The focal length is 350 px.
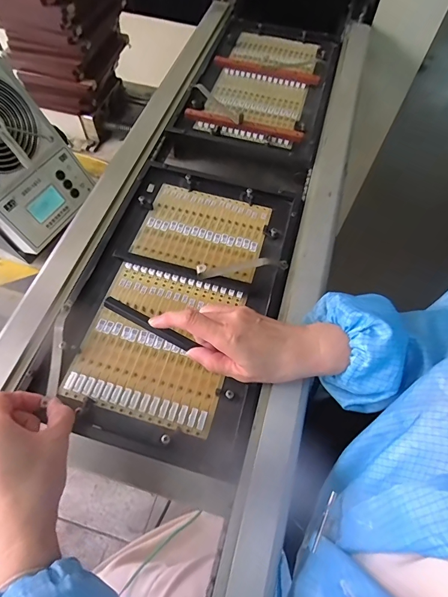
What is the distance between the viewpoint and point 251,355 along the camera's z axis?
322 millimetres

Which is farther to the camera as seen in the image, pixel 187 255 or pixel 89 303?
pixel 187 255

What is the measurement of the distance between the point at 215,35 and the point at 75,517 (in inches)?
46.64

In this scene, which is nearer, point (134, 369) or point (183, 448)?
point (183, 448)

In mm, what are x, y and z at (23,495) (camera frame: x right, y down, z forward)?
(-150, 147, 264)

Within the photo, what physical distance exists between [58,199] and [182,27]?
0.61 metres

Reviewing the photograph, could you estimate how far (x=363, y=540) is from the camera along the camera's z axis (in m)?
0.24

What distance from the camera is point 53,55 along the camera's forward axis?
56.4 centimetres

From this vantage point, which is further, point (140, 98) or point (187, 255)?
point (140, 98)

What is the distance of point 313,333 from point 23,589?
287mm

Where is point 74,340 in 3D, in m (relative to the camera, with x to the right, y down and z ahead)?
(-0.163, 0.046, 0.386)

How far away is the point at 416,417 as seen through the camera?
0.855ft

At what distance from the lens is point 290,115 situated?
0.59 meters

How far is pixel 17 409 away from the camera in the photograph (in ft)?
1.07

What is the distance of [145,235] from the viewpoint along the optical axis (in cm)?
46.2

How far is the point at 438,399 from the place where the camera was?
256mm

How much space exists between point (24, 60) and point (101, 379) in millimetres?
556

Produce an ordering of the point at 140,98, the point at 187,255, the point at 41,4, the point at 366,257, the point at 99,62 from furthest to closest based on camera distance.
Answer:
the point at 366,257
the point at 140,98
the point at 99,62
the point at 41,4
the point at 187,255

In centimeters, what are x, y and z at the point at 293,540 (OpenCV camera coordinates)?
(6.9, 24.1, 35.3)

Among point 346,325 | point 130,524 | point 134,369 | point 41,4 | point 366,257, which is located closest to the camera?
point 346,325

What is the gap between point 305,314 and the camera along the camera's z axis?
0.39 m

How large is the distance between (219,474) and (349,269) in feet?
6.17

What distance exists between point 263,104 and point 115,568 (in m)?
0.78
